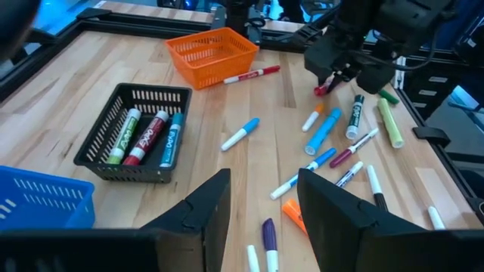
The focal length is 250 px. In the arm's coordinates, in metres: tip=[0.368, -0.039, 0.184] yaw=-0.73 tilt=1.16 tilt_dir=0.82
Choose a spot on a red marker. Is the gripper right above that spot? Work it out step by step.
Red marker: pixel (273, 69)
Going straight down, the gripper lands: below the picture
Error right in the picture: about 0.061 m
Error up in the picture: about 0.415 m
Picture right, in the arm's axes = (cos(yaw), sin(yaw)) = (cos(-0.73), sin(-0.73)) = (0.745, -0.667)
Picture up, in the arm's axes = (-sin(yaw), cos(yaw)) = (0.667, 0.745)
Move = error right * picture right + error up * picture up = 0.061 * (0.745, -0.667) + 0.415 * (0.667, 0.745) = (0.322, 0.268) m
Goal = tip + move = (0.368, -0.039) + (0.322, 0.268) = (0.690, 0.229) m
Length of the move = sqrt(0.322^2 + 0.268^2) = 0.419 m
Lined up (within 0.02 m)? 0.419 >= 0.02, so no
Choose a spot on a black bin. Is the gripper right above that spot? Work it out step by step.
Black bin: pixel (152, 98)
Going straight down, the gripper lands: below the picture
Error right in the picture: about -0.146 m
Error up in the picture: about 0.250 m
Picture right, in the arm's axes = (cos(yaw), sin(yaw)) = (cos(-0.73), sin(-0.73)) = (0.745, -0.667)
Picture up, in the arm's axes = (-sin(yaw), cos(yaw)) = (0.667, 0.745)
Move = error right * picture right + error up * picture up = -0.146 * (0.745, -0.667) + 0.250 * (0.667, 0.745) = (0.058, 0.284) m
Goal = tip + move = (0.368, -0.039) + (0.058, 0.284) = (0.426, 0.245) m
Length of the move = sqrt(0.058^2 + 0.284^2) = 0.290 m
Lined up (within 0.02 m)? 0.290 >= 0.02, so no
